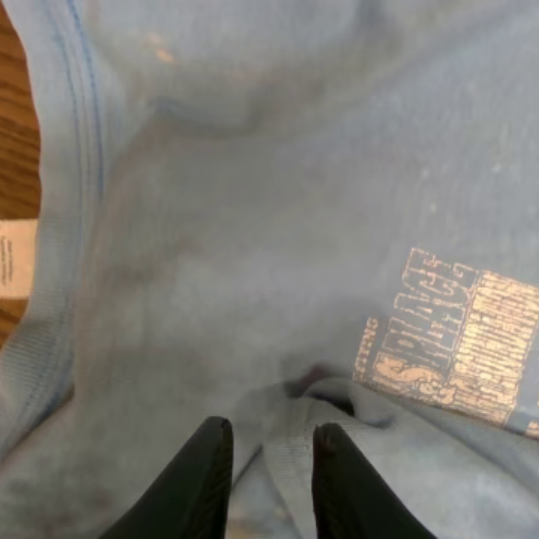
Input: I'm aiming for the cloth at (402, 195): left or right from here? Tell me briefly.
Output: From what I can see, right.
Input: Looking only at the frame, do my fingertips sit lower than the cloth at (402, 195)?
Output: Yes.
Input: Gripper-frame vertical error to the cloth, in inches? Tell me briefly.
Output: 0.9 inches up relative to the gripper axis.
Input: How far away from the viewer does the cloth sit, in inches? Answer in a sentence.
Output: I'd say 6.4 inches.
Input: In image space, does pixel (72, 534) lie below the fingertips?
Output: Yes.
